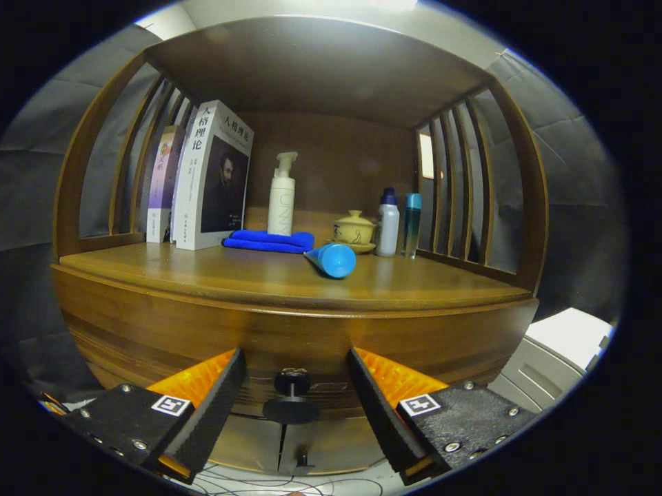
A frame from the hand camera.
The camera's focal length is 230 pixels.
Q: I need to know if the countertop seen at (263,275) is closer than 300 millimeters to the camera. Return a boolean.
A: true
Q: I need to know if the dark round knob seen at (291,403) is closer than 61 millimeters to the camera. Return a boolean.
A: false
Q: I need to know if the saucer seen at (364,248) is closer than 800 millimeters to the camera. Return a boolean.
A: true
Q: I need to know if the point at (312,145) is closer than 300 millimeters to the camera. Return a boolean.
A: false
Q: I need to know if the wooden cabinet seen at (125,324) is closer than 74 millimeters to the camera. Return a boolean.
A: false
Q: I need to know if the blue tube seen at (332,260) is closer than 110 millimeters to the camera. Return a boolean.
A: false
